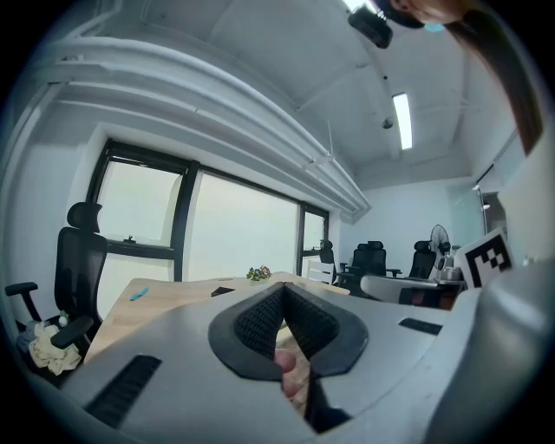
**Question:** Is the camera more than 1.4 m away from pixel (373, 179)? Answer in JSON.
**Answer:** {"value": true}

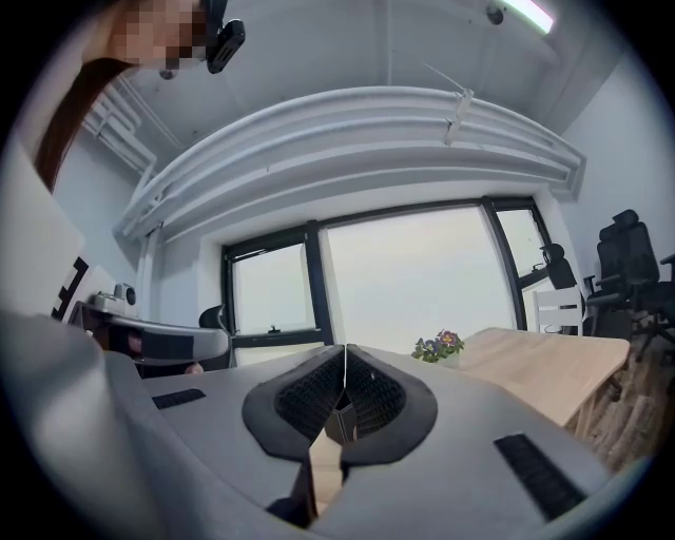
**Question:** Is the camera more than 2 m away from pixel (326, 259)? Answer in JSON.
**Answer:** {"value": false}

